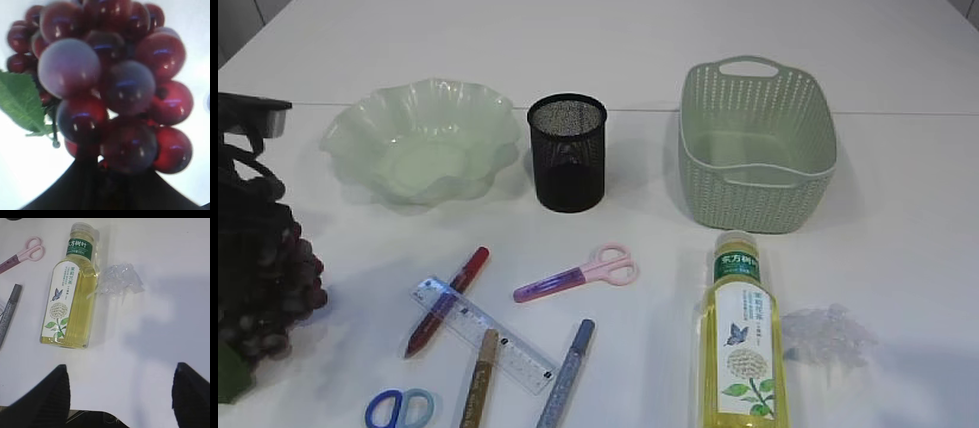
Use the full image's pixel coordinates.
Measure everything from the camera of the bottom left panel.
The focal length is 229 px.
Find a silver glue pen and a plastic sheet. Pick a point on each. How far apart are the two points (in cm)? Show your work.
Silver glue pen: pixel (6, 316), depth ~ 42.3 cm
Plastic sheet: pixel (118, 279), depth ~ 34.5 cm
Difference across the image ~ 21.3 cm
Depth difference = 42.3 - 34.5 = 7.8 cm
Straight-line distance = sqrt(difference across the image**2 + depth difference**2) = sqrt(21.3**2 + 7.8**2) = 22.7 cm
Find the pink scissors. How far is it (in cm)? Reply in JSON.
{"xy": [18, 255], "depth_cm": 45.2}
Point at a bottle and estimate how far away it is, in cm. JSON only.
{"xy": [69, 297], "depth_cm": 33.5}
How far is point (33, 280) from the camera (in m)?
0.438
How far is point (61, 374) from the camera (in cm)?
10.4
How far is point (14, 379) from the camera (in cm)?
40.2
